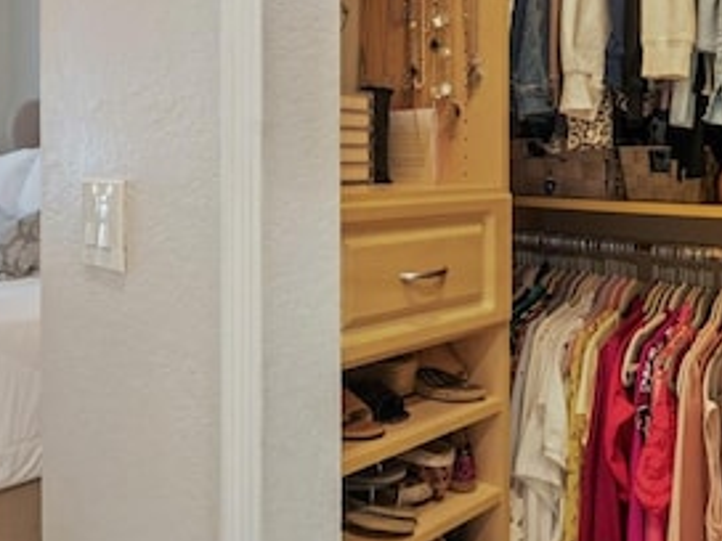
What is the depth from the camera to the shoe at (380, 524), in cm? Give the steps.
Edge pixels: (343, 515), (416, 528)
Actual span parallel to the image plane ≈ 11.8 cm
Apparent span = √((416 - 343)² + (528 - 515)²) = 74 px
Focal length ≈ 690 px
Depth = focal length × actual span / apparent span = 690 × 11.8 / 74 = 110.0 cm
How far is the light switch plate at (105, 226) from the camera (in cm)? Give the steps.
Edge pixels: (105, 178), (105, 271)
Actual span parallel to the image plane ≈ 11.4 cm
Apparent span = 271 - 178 = 93 px
Depth = focal length × actual span / apparent span = 690 × 11.4 / 93 = 84.6 cm
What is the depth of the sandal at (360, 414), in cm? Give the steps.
Edge pixels: (346, 386), (346, 442)
Actual span parallel to the image plane ≈ 8.8 cm
Apparent span = 442 - 386 = 56 px
Depth = focal length × actual span / apparent span = 690 × 8.8 / 56 = 108.4 cm
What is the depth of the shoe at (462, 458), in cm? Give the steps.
Edge pixels: (462, 431), (463, 492)
Actual span parallel to the image plane ≈ 11.6 cm
Apparent span = √((463 - 462)² + (492 - 431)²) = 61 px
Depth = focal length × actual span / apparent span = 690 × 11.6 / 61 = 131.2 cm
